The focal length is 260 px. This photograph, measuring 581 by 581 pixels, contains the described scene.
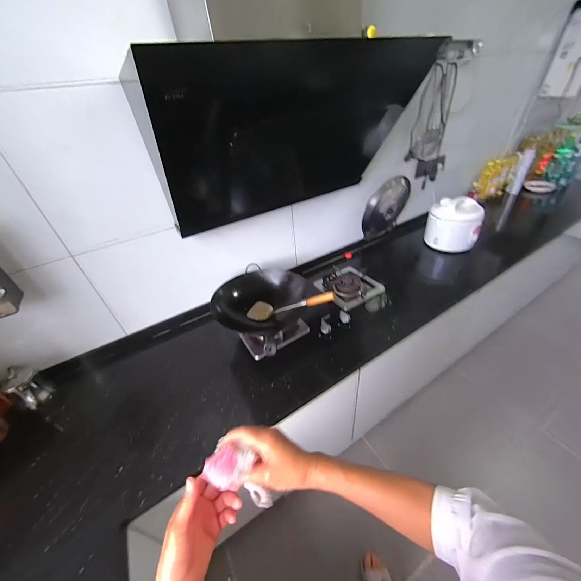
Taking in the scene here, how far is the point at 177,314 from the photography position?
1.154 m

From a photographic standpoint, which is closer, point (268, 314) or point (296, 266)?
point (268, 314)

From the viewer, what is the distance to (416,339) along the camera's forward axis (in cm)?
161.2

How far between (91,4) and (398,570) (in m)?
2.068

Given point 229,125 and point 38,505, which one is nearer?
point 38,505

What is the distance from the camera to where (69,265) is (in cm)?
81.3

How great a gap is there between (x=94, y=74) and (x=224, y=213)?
0.520m

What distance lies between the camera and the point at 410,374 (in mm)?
1614

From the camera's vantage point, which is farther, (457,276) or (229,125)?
(457,276)

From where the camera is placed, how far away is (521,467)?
3.913 feet

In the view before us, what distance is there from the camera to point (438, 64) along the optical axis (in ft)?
3.918

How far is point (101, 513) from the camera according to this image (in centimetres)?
60.9

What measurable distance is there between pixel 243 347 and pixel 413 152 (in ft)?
4.340

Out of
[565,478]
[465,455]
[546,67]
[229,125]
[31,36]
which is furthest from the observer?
[546,67]

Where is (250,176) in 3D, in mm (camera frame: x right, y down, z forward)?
(-163, -460, 1032)

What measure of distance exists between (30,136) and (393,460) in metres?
2.120

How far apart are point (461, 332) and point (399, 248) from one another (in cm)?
61.7

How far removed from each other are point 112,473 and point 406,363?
1.541 m

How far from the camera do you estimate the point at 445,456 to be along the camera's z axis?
1.427 meters

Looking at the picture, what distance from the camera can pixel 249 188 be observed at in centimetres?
105.3

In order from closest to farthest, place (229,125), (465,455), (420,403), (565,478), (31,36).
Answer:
(31,36) < (229,125) < (565,478) < (465,455) < (420,403)

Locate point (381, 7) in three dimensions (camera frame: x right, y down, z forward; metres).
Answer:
(0.516, -1.600, 1.441)

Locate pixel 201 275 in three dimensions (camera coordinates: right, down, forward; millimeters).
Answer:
(-404, -68, 1156)
